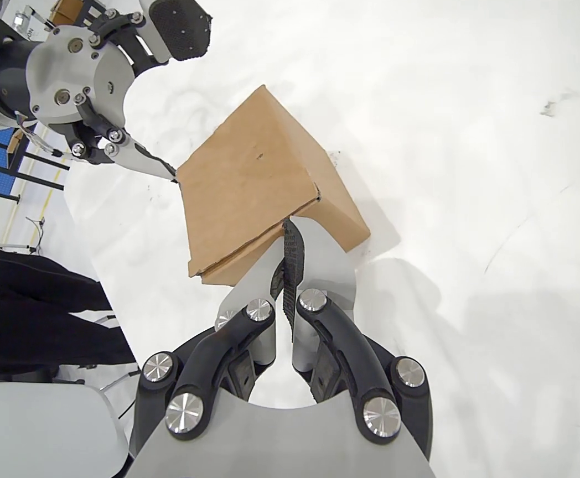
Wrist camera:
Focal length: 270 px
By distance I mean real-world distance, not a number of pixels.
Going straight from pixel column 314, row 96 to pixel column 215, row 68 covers 17.4 centimetres.
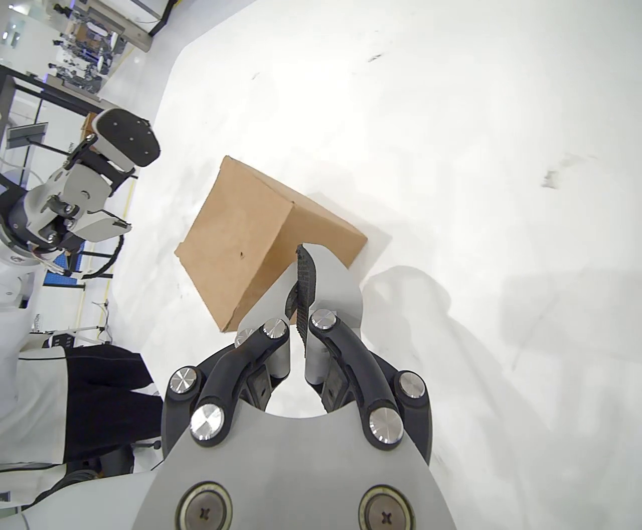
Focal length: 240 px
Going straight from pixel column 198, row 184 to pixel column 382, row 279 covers 31.5 centimetres.
